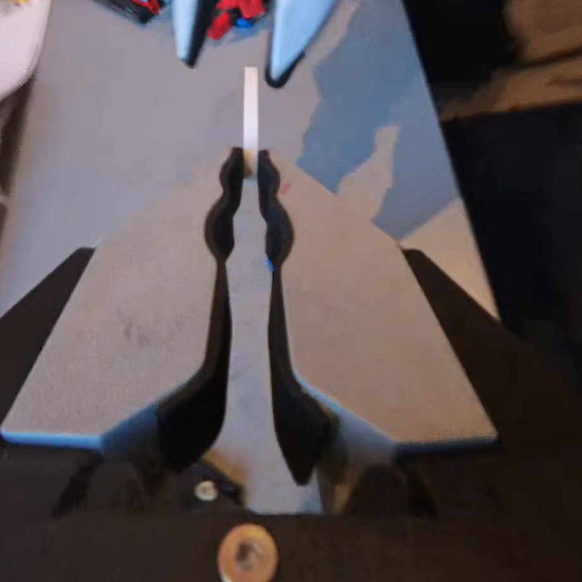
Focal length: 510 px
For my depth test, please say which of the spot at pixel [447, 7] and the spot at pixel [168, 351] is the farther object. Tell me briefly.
The spot at pixel [447, 7], it's more distant.
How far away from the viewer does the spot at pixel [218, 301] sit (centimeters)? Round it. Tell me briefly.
9 cm.
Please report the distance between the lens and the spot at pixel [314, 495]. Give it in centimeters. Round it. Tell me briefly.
About 20 cm.
